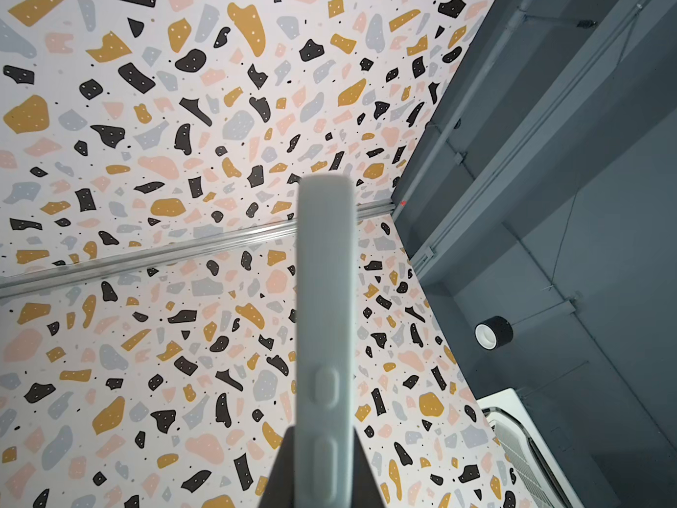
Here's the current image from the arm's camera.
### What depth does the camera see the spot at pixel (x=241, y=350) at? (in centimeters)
70.6 centimeters

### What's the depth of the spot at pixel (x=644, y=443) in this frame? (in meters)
2.320 meters

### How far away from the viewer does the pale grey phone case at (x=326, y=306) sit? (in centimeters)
6.2 centimeters

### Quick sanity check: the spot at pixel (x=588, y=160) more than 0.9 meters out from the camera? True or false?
true

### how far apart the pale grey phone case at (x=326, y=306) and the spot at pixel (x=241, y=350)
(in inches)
27.7 inches

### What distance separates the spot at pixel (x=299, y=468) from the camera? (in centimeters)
6.3 centimeters

